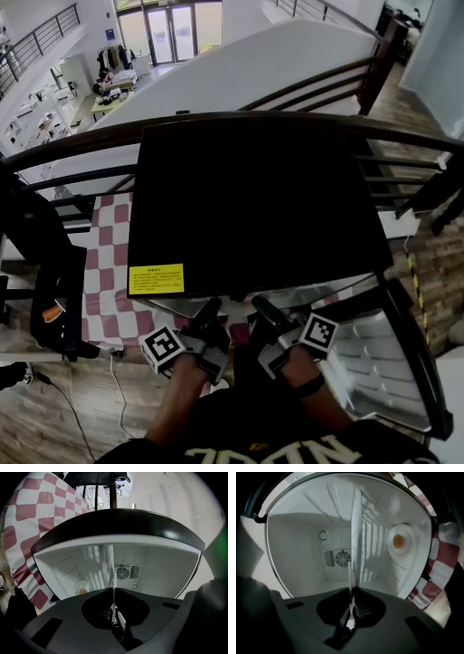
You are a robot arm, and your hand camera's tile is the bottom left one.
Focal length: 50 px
Does the camera see the spot at pixel (149, 537) at a greater distance than the fan vent @ (122, 572)? Yes or no?
Answer: No
how far apart the spot at pixel (68, 550) and the fan vent @ (122, 572)
Report lengths in millimeters. Just the number.
Answer: 292
Quick one: depth of the spot at pixel (121, 553)? Report lengths in millimeters. Just the number.
Answer: 250
checking depth order, the spot at pixel (68, 550) or the spot at pixel (163, 563) nearer the camera?
Answer: spot at pixel (163, 563)
Checking: how far is the spot at pixel (154, 589) from my camera right now? Report lengths in millimeters. Just the number.
Answer: 182
Can you measure the spot at pixel (163, 563) to the spot at pixel (121, 553)? Report lengths in millimeters. Just the number.
Answer: 173
